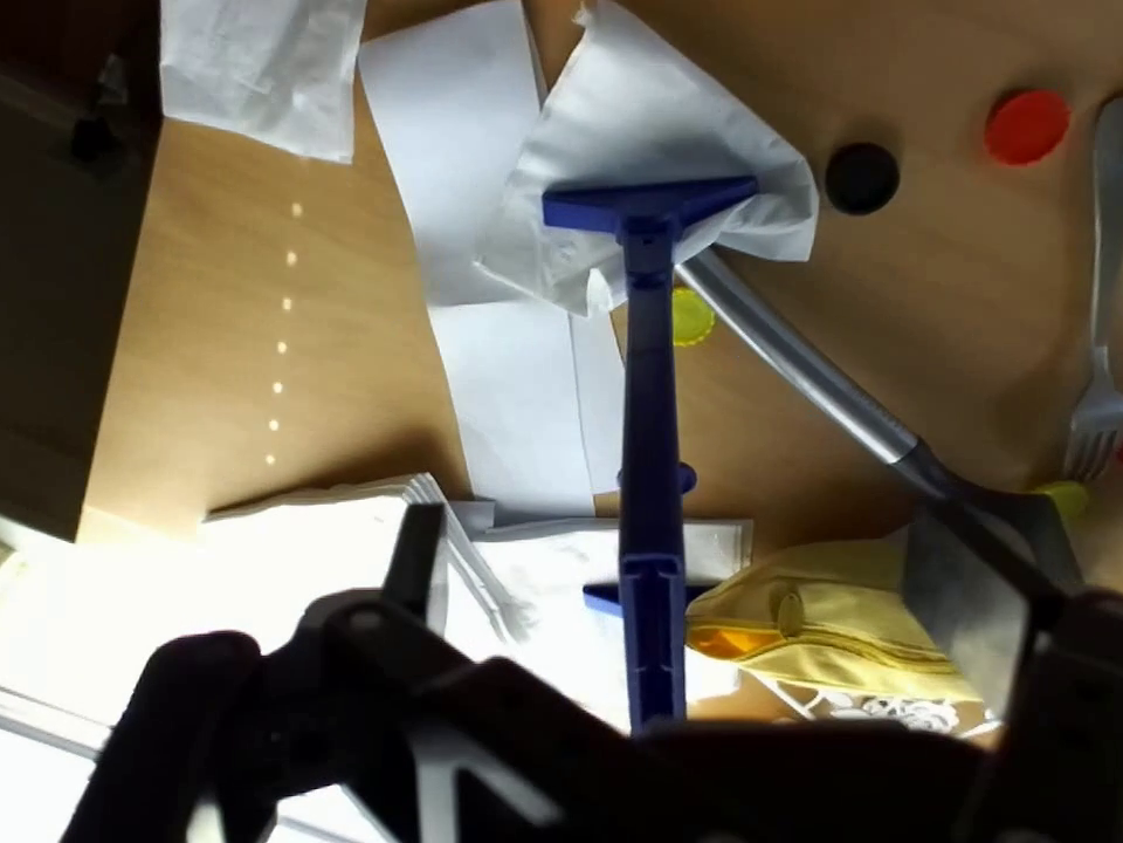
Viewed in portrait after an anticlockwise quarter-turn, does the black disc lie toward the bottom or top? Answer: top
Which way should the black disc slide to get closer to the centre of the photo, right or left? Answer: left
